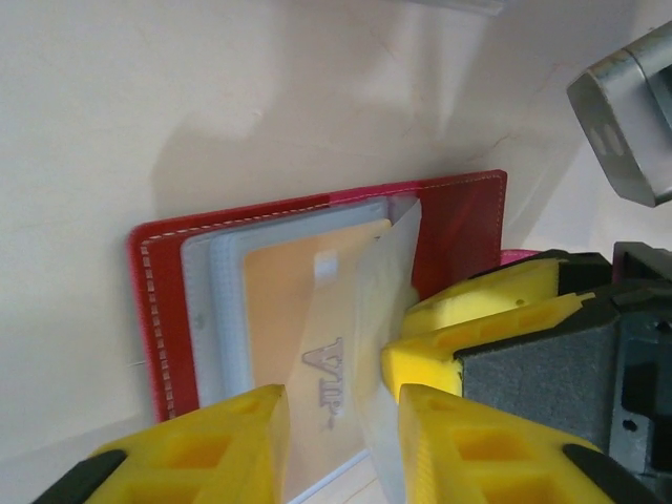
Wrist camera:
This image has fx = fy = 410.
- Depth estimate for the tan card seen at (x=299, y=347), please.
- 4.7 in
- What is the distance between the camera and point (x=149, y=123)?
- 3.6 in
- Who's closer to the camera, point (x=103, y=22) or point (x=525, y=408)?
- point (x=103, y=22)
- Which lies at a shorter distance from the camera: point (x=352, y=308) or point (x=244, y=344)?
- point (x=244, y=344)
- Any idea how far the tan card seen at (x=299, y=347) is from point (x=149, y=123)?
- 2.7 in
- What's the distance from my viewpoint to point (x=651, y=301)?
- 3.8 in
